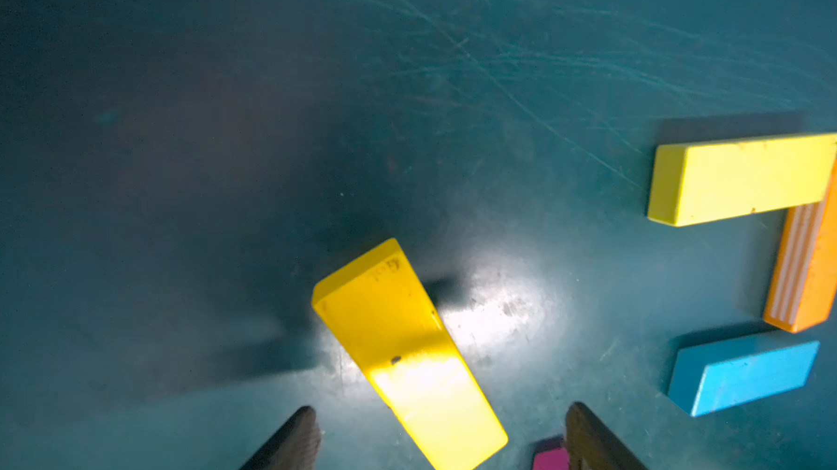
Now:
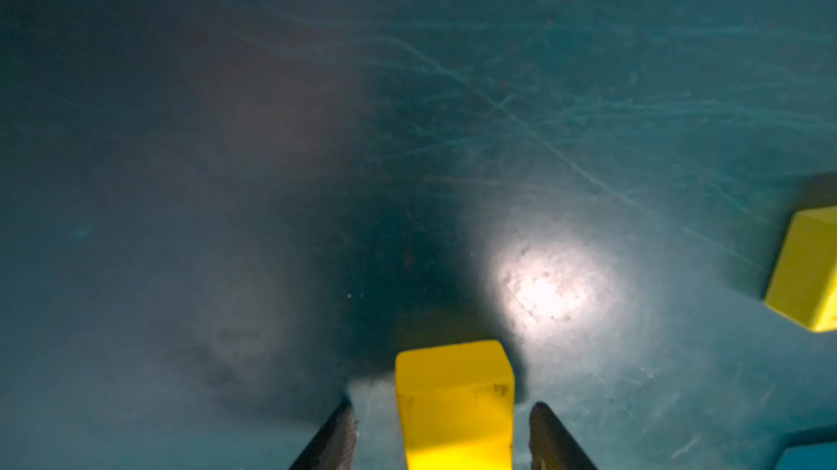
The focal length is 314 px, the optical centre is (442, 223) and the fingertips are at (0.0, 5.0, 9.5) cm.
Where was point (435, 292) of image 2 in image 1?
[411, 194]
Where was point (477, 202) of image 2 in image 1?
[443, 119]
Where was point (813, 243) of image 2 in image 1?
[668, 161]
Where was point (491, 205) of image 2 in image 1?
[454, 123]
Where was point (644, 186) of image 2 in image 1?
[559, 118]
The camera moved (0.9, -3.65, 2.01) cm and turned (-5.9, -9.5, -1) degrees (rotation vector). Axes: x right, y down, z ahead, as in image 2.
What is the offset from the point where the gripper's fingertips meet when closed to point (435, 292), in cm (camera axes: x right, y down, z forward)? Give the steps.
Same point in image 1: (411, 194)
Lens distortion: small
Without the rotation = (411, 194) rotated by (5.9, 9.5, 1) degrees = (464, 161)
Parallax in y = 161 - 292 = -131 px
Pixels from centre = 161 - 223 = -62 px
Depth = (focal length * move down - pixels from centre * move ahead) / parallax = (314 * (-3.65) - (-62) * 2.01) / (-131) = (-1146.1 - (-124.62)) / (-131) = -1021.48 / (-131) = 7.8 cm
Right of the camera = (x - centre x) * depth / focal length = (435 - 442) * 7.8 / 314 = -0.2 cm
Down from the camera = (y - centre y) * depth / focal length = (292 - 223) * 7.8 / 314 = 1.7 cm
From the fingertips = (right, down, depth) - fingertips = (-0.2, 1.7, 7.8) - (0.0, 5.0, 9.5) = (-0.2, -3.3, -1.7) cm
Would closing now pinch that exact spot? no
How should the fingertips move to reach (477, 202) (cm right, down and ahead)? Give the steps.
Same point in image 1: (443, 119)
Lens distortion: small
Without the rotation = (443, 119) rotated by (5.9, 9.5, 1) degrees = (499, 80)
Parallax in y = 80 - 202 = -122 px
Pixels from centre = 80 - 223 = -143 px
Depth = (focal length * move down - pixels from centre * move ahead) / parallax = (314 * (-3.65) - (-143) * 2.01) / (-122) = (-1146.1 - (-287.43)) / (-122) = -858.67 / (-122) = 7.0 cm
Right of the camera = (x - centre x) * depth / focal length = (477 - 442) * 7.0 / 314 = 0.8 cm
Down from the camera = (y - centre y) * depth / focal length = (202 - 223) * 7.0 / 314 = -0.5 cm
From the fingertips = (right, down, depth) - fingertips = (0.8, -0.5, 7.0) - (0.0, 5.0, 9.5) = (0.8, -5.5, -2.5) cm
Would closing now pinch that exact spot? no
